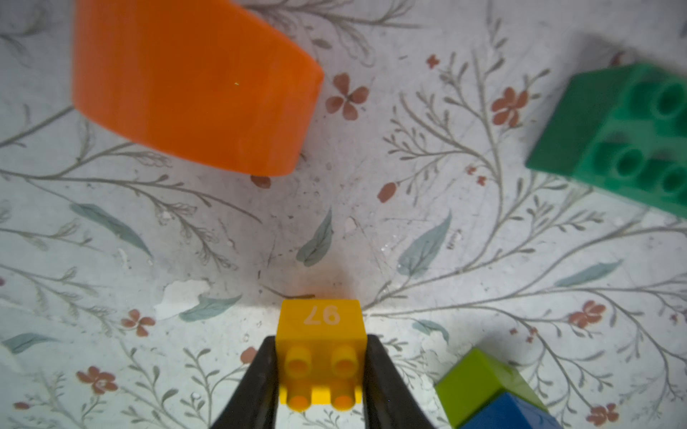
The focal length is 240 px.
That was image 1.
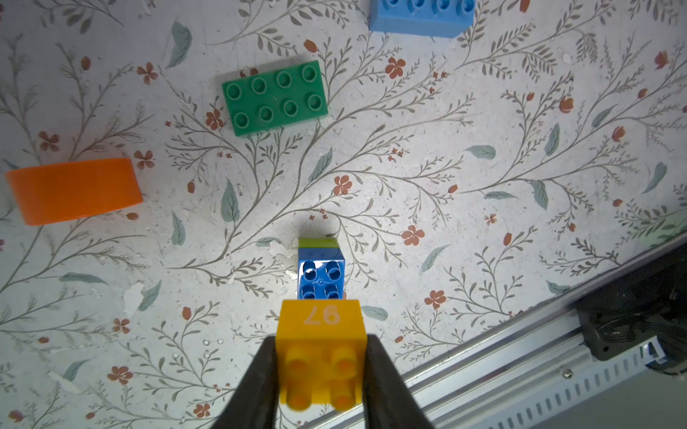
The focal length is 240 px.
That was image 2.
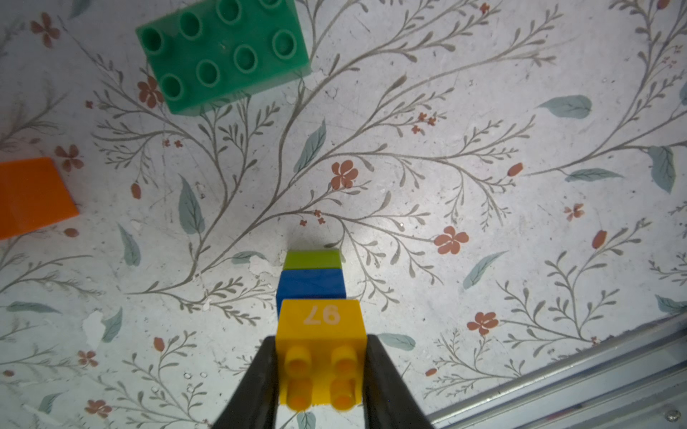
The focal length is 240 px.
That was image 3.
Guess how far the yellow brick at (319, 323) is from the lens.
86 mm
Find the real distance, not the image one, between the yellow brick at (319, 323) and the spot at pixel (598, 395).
228 mm
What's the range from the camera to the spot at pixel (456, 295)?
148 mm
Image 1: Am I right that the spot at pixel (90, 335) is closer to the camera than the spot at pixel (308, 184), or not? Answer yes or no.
No
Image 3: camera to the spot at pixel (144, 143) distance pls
123 mm
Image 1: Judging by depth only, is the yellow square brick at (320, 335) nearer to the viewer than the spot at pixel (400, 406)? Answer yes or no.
No
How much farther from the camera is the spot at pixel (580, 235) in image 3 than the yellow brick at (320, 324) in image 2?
50 mm
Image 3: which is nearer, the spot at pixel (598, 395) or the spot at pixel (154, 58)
The spot at pixel (154, 58)
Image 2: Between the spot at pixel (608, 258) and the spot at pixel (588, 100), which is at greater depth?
The spot at pixel (608, 258)
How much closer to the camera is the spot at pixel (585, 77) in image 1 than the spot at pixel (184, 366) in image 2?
137 mm
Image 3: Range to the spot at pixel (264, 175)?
127 mm
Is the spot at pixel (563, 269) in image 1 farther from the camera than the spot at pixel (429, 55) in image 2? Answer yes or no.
No
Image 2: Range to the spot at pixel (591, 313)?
226 mm
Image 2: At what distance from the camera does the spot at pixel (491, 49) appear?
174 mm
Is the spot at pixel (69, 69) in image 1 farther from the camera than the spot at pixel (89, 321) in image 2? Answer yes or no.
No
